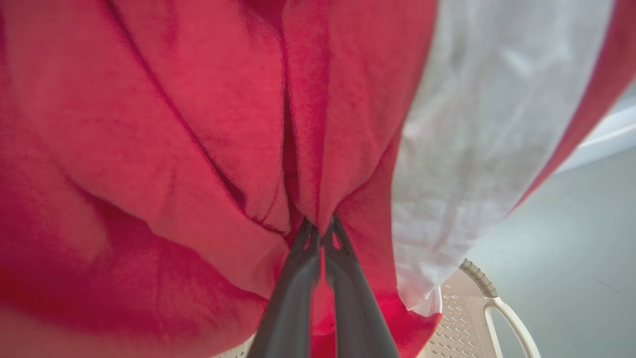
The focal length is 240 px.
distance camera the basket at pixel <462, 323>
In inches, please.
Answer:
8.8 in
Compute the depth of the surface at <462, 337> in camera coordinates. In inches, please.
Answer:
8.8 in
